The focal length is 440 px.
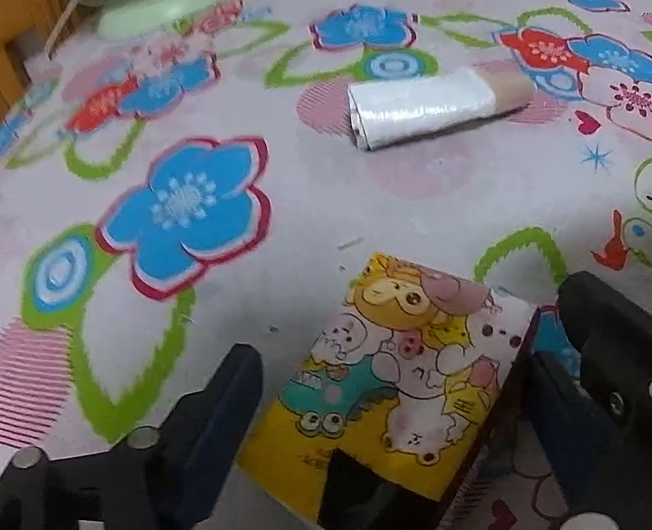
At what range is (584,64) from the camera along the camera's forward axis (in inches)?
8.37

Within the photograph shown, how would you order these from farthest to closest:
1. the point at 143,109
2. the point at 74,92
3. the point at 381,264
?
the point at 74,92, the point at 143,109, the point at 381,264

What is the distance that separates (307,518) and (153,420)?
68 mm

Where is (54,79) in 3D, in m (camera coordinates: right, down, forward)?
(-0.261, -0.164, 0.324)

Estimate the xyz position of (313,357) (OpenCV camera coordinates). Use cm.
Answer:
(-0.3, 2.3, 10.7)

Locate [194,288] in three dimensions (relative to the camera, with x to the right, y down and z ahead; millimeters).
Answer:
(-49, 9, 157)

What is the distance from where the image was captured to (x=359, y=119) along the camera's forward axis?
0.175m

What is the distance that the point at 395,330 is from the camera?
107mm

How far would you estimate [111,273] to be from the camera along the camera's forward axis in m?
0.168

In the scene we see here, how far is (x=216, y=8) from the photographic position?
343 mm

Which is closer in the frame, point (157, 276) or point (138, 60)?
point (157, 276)

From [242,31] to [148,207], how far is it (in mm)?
185

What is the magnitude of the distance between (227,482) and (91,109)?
0.263 m

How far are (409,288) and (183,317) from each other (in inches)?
3.25

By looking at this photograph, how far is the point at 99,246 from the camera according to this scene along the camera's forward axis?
179 millimetres

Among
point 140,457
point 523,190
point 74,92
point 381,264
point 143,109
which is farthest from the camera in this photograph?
point 74,92

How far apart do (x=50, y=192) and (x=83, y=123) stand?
6.7cm

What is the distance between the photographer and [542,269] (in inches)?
5.41

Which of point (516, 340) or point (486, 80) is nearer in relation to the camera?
point (516, 340)

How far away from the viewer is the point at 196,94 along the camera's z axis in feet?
0.801

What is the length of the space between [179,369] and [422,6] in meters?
0.296

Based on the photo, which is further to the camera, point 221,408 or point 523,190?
point 523,190

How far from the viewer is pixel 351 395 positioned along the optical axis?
99mm
